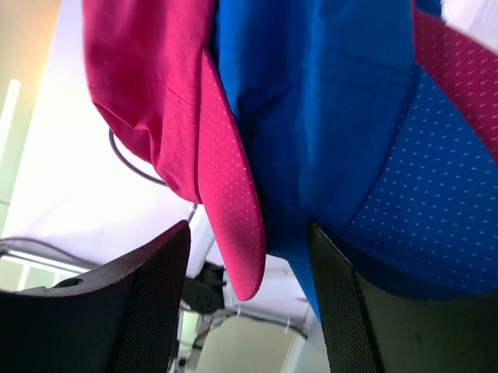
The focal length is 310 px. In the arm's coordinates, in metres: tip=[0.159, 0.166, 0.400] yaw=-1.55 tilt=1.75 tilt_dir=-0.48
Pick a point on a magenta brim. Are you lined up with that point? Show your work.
Magenta brim: pixel (232, 233)
Going straight down, the gripper lands at: (272, 230)
Gap right in the picture ~ -0.007 m
Gap up in the picture ~ -0.002 m
Picture right, in the arm's axes = (cos(yaw), sin(yaw)) = (cos(-1.55), sin(-1.55)) = (0.021, -1.000)
Picture up, in the arm's axes = (-sin(yaw), cos(yaw)) = (1.000, 0.021)
Move = gap right * picture right + gap up * picture up = -0.007 * (0.021, -1.000) + (-0.002) * (1.000, 0.021) = (-0.002, 0.007) m
Target = tip + move = (0.159, 0.166) + (-0.002, 0.007) = (0.157, 0.173) m
Distance to move = sqrt((-0.002)**2 + 0.007**2) = 0.007 m
Lined up (within 0.02 m)? 0.007 < 0.02, so yes
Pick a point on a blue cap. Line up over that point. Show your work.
Blue cap: pixel (311, 116)
Going straight down, the gripper lands at: (272, 230)
Gap right in the picture ~ 0.057 m
Gap up in the picture ~ 0.000 m
Picture right, in the arm's axes = (cos(yaw), sin(yaw)) = (cos(-1.55), sin(-1.55)) = (0.021, -1.000)
Picture up, in the arm's axes = (-sin(yaw), cos(yaw)) = (1.000, 0.021)
Move = gap right * picture right + gap up * picture up = 0.057 * (0.021, -1.000) + 0.000 * (1.000, 0.021) = (0.001, -0.057) m
Target = tip + move = (0.159, 0.166) + (0.001, -0.057) = (0.160, 0.109) m
Distance to move = sqrt(0.001**2 + (-0.057)**2) = 0.057 m
Lined up to begin with (within 0.02 m)? 0.057 >= 0.02, so no
